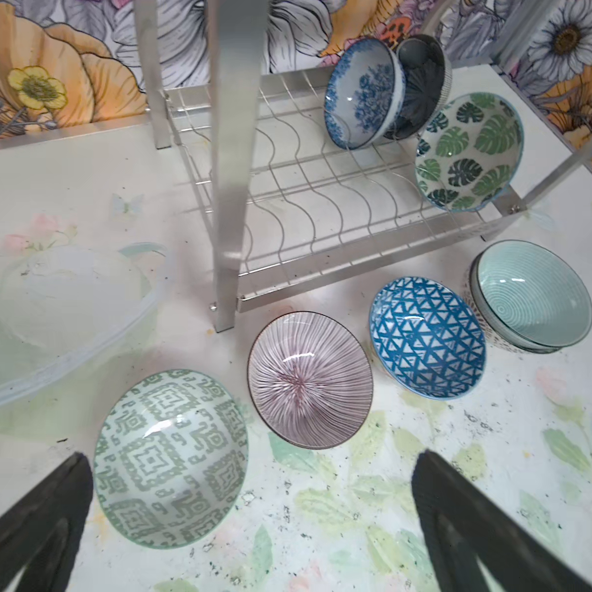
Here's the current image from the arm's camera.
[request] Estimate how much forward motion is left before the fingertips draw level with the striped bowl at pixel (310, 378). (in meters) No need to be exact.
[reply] 0.20 metres.
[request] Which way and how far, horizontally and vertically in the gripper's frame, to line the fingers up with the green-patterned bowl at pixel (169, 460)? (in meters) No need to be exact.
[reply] Left: 0.07 metres, down: 0.18 metres.
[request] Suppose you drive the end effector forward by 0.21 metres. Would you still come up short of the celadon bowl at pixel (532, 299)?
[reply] Yes.
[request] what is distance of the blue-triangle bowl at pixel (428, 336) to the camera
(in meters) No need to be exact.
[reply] 0.37 metres.
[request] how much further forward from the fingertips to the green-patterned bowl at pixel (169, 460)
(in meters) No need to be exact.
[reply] 0.14 metres.
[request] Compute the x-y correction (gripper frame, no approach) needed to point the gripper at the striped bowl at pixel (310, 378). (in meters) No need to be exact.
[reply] Right: 0.06 metres, down: 0.14 metres.
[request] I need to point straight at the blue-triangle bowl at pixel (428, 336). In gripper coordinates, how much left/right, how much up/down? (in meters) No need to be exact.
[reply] Right: 0.20 metres, down: 0.12 metres.
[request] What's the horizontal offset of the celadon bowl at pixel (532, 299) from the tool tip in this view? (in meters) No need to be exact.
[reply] Right: 0.32 metres.
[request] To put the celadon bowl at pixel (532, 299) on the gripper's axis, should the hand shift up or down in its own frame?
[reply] Down.
